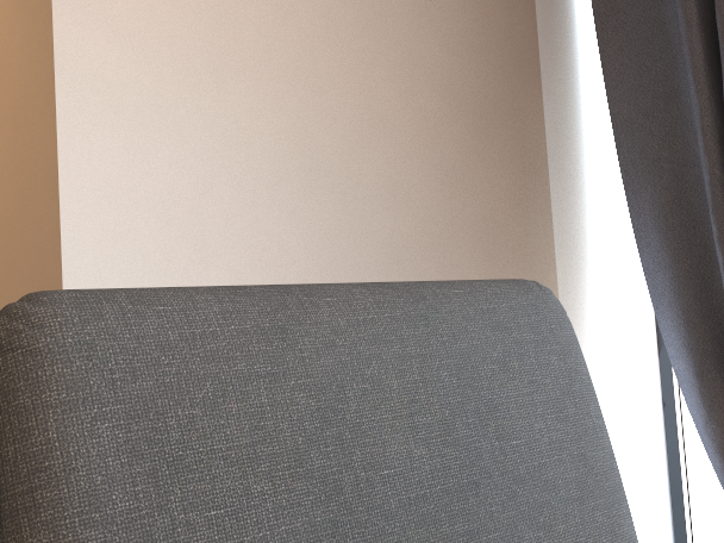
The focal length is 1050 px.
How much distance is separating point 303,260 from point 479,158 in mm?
617

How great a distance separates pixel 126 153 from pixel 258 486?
1417mm

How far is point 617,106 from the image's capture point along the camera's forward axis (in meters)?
2.85

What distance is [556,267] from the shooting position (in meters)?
2.66

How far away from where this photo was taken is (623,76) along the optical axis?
9.33 feet

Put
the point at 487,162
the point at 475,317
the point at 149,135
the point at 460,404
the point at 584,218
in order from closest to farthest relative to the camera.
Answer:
the point at 460,404, the point at 475,317, the point at 149,135, the point at 487,162, the point at 584,218

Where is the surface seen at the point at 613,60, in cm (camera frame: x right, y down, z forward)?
(70, -59, 285)

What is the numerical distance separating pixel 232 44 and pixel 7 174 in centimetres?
46

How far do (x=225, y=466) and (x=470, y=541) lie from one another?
15 cm

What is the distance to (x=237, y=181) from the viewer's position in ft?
6.51

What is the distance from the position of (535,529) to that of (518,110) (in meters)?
2.12

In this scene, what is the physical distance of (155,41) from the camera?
189 cm

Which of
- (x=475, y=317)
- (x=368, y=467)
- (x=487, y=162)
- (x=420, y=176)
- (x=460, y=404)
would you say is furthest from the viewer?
(x=487, y=162)

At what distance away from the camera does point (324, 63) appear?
7.09 ft

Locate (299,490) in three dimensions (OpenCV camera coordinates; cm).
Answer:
(-3, 10, 50)

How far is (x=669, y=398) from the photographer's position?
9.68 feet

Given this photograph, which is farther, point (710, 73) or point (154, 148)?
point (710, 73)

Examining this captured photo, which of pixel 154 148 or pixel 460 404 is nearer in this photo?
pixel 460 404

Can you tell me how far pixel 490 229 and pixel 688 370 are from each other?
28.3 inches

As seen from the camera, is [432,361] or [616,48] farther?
[616,48]

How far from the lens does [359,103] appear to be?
7.29 ft

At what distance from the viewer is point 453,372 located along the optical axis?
1.93 feet

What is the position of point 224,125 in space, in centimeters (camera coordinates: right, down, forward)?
(-25, -27, 198)
